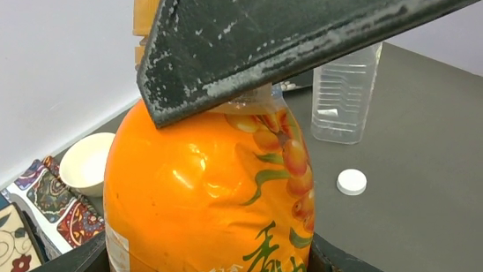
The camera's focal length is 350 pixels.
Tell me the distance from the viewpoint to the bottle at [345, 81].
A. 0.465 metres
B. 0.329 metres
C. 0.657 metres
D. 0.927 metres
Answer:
A
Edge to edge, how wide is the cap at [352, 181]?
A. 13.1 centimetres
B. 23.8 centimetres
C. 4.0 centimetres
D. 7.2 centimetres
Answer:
C
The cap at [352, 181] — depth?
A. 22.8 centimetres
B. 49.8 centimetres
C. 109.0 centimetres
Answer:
B
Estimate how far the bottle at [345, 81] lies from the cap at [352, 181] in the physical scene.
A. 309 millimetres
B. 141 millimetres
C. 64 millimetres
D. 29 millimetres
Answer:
B
